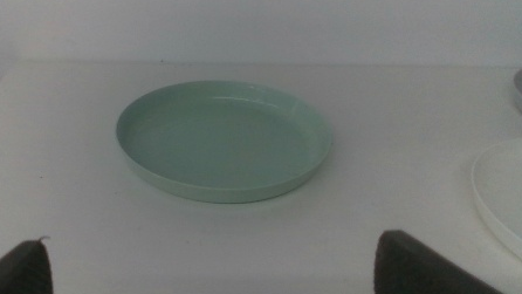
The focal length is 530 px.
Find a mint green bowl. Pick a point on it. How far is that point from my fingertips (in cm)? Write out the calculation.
Where the fingertips would meet: pixel (213, 276), depth ~ 11.9 cm
Mint green bowl: pixel (226, 142), depth ~ 47.7 cm
Ahead = object depth - fingertip depth = 47.7 - 11.9 = 35.8 cm
Right of the fingertips ~ 2.4 cm
Down from the fingertips ~ -2.8 cm
Distance = sqrt(ahead**2 + right**2 + down**2) = sqrt(35.8**2 + 2.4**2 + (-2.8)**2) = 36.0 cm
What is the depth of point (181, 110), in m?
0.53
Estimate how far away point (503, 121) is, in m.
0.52
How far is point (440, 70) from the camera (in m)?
0.63
